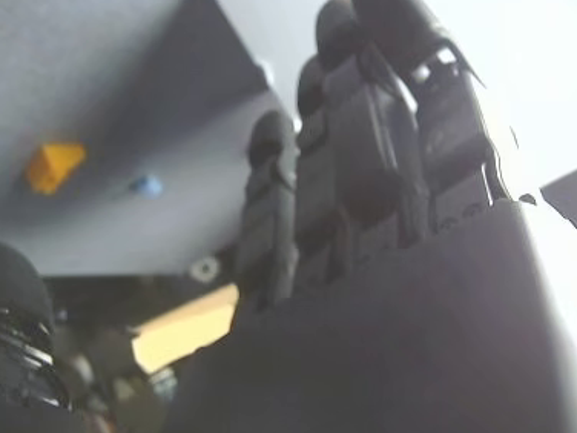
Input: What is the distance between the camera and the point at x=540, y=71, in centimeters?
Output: 23.5 centimeters
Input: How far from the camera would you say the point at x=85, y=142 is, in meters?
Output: 0.383 meters
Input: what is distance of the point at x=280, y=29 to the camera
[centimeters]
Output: 26.9 centimeters
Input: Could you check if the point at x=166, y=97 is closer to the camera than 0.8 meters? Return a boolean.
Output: True
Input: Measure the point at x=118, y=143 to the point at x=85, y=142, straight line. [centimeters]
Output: 3.2 centimeters
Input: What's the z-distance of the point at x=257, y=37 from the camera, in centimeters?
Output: 27.2 centimeters
